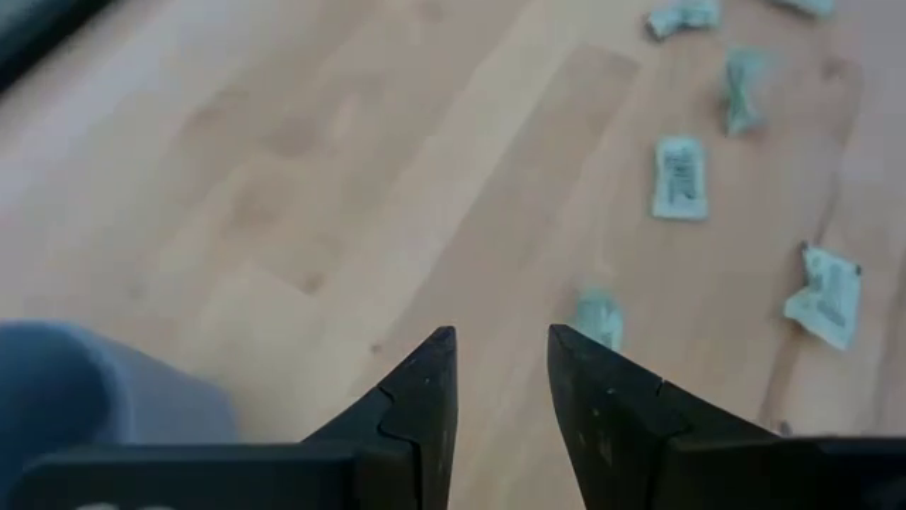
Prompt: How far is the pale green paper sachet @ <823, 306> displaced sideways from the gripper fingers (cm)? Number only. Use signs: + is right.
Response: 18.9

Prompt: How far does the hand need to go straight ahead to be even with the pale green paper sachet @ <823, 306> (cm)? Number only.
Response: 12.8

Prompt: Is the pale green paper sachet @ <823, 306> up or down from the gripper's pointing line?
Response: down

